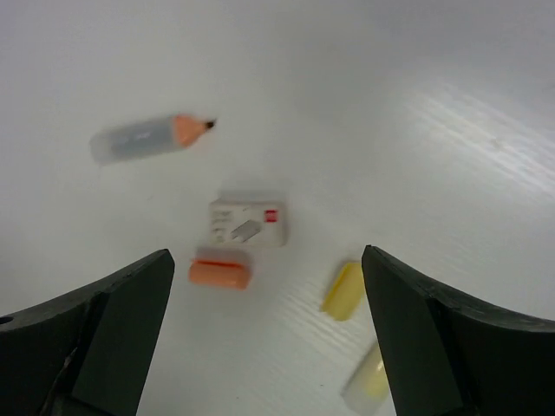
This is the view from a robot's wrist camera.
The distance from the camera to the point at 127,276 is 108 mm.
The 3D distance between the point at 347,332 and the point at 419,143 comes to 136 mm.
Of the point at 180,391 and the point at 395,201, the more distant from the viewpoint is the point at 180,391.
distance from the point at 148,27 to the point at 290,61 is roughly 111 mm
